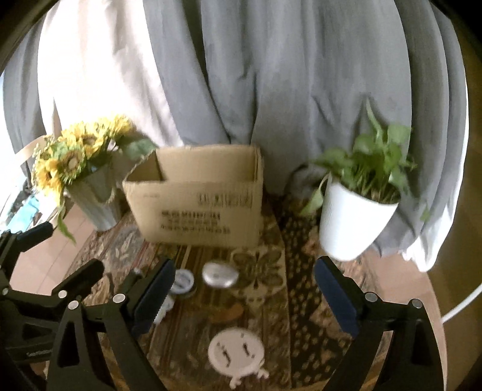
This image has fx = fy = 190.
Measured from the camera, the closer of the silver pebble-shaped case and the flat white disc is the flat white disc.
The breadth of the silver pebble-shaped case is about 6.0 centimeters.
The flat white disc at x=236, y=352 and the silver pebble-shaped case at x=219, y=275 are 12.5 centimeters apart.
